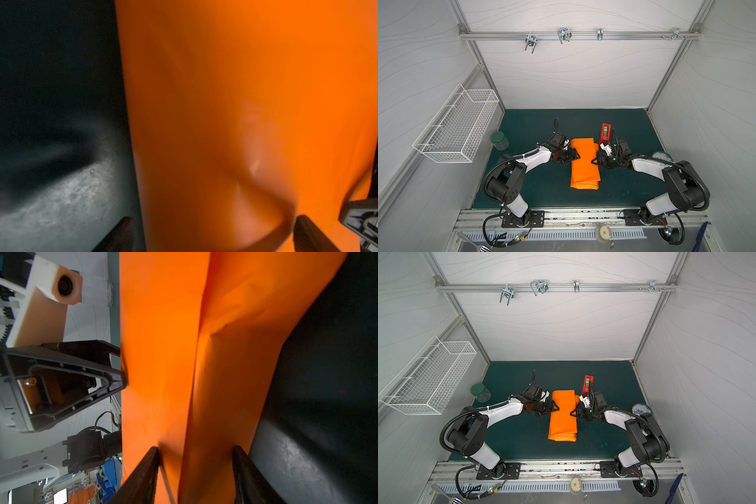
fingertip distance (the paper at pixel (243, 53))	7.3 cm.
